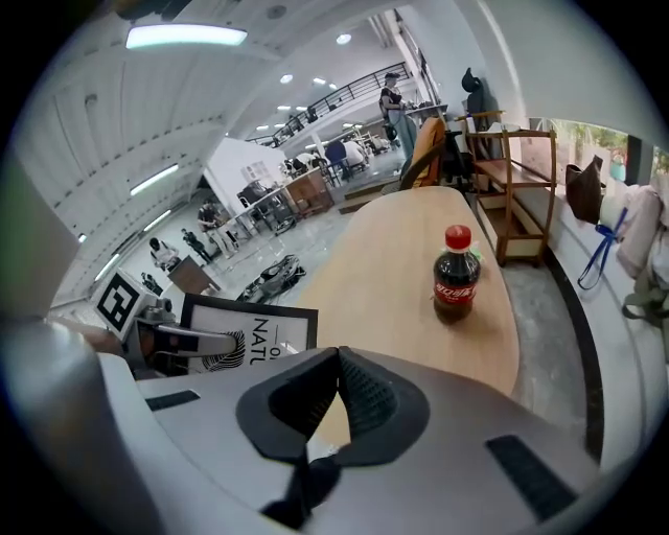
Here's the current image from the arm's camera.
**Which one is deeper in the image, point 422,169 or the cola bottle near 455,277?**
point 422,169

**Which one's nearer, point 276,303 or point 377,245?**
point 377,245

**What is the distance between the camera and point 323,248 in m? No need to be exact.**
1.75

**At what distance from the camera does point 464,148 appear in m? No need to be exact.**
0.93

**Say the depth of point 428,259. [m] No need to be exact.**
0.36

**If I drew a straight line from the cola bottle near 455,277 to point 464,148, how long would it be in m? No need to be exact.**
1.59

